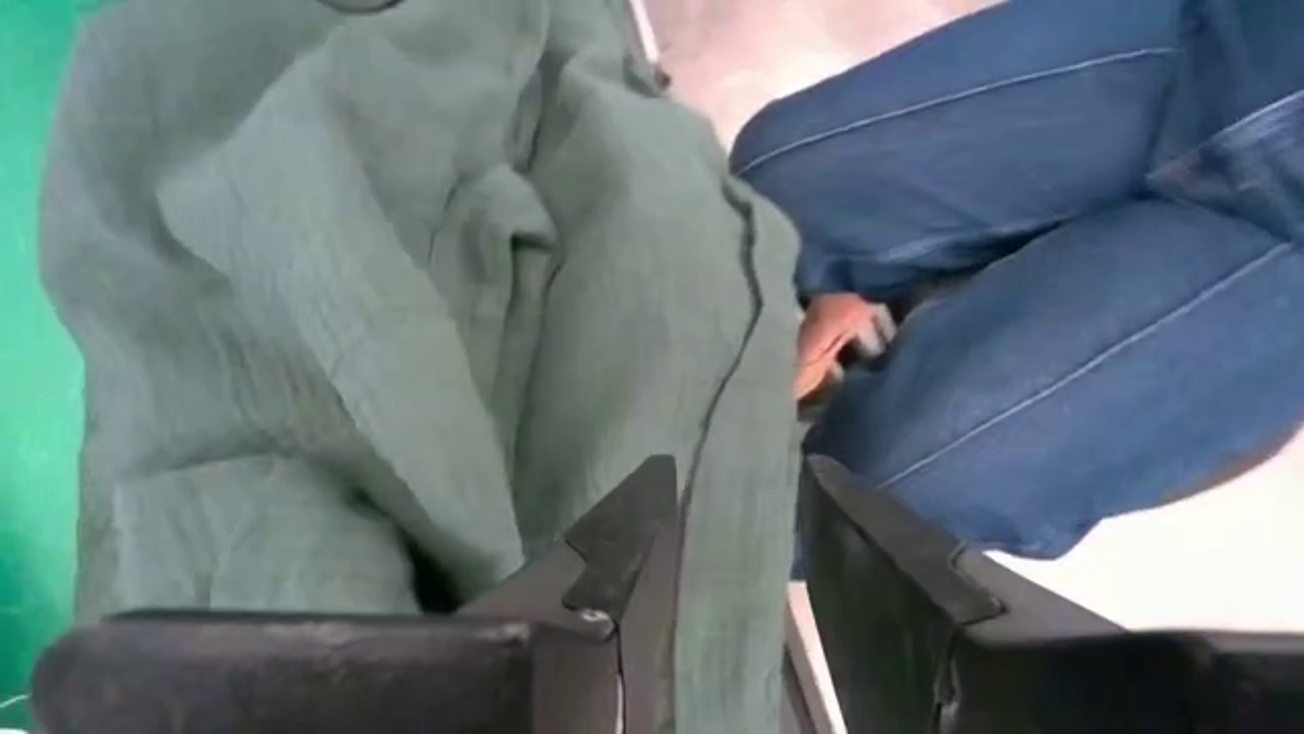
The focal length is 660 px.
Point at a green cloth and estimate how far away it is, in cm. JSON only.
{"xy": [318, 190], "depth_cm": 19.2}
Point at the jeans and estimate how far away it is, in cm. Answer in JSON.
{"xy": [1056, 151], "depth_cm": 48.2}
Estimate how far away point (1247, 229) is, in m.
0.461
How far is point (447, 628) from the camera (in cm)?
3.5
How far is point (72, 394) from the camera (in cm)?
24.3
